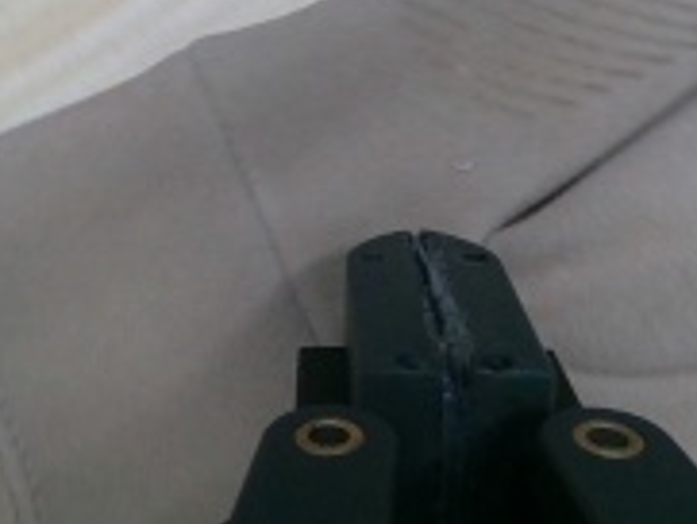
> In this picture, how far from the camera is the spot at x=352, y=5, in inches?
5.0 in.
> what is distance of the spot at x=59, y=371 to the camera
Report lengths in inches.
3.9 in.
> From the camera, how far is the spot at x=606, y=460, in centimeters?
6.8 cm.
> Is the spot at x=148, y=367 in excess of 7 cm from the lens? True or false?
True.
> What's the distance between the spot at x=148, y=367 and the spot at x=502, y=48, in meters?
0.064 m.
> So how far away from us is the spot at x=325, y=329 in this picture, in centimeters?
10.1 cm.
